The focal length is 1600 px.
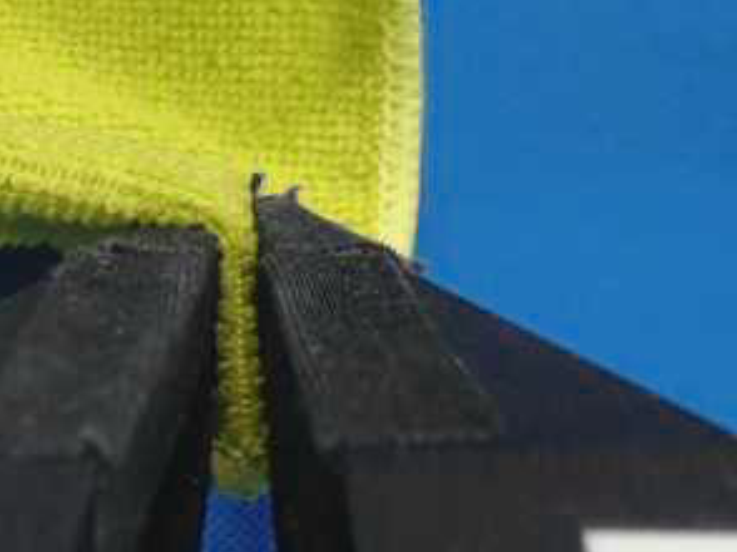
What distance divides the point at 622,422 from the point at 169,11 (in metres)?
0.091

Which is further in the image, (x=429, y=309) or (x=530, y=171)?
(x=530, y=171)

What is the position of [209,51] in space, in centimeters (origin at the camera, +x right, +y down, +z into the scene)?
(-1.7, -2.4, 17.3)

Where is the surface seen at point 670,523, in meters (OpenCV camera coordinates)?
(0.015, 0.012, 0.083)

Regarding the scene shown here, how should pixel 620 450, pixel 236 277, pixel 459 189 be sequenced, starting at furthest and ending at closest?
pixel 459 189 > pixel 236 277 > pixel 620 450

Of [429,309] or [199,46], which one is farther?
[199,46]

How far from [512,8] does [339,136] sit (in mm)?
54

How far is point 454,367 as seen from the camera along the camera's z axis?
0.107 meters

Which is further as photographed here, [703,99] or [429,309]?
[703,99]

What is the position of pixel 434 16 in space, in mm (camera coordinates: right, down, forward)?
(9, -34, 212)

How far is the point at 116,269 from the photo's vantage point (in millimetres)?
132

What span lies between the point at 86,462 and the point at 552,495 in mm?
26

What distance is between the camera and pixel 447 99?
8.21 inches

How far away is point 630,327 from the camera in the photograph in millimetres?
204

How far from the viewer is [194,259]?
0.134 m

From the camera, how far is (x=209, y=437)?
14.3 centimetres

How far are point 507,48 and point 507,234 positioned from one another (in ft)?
0.087

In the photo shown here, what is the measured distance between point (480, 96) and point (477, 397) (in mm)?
113

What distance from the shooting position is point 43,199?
14.0cm

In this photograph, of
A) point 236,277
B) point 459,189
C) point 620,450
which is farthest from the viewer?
point 459,189

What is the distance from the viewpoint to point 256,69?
0.173 metres

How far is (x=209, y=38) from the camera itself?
0.173 metres

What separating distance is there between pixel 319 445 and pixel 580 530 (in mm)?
19
